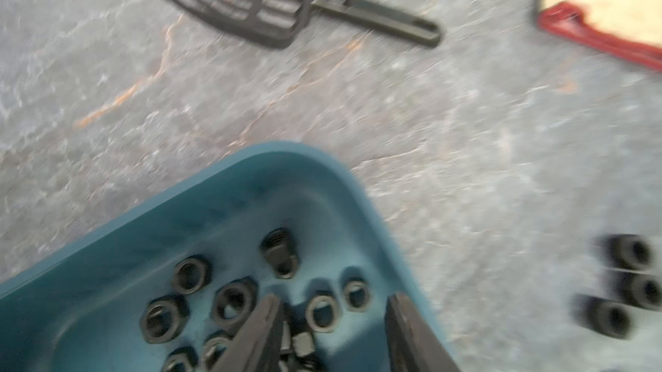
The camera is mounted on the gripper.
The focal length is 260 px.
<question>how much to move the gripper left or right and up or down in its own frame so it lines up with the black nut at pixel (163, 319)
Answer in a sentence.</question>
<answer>To line the gripper up with the black nut at pixel (163, 319) in its own frame, it should move 4.3 in to the left and 2.9 in down.</answer>
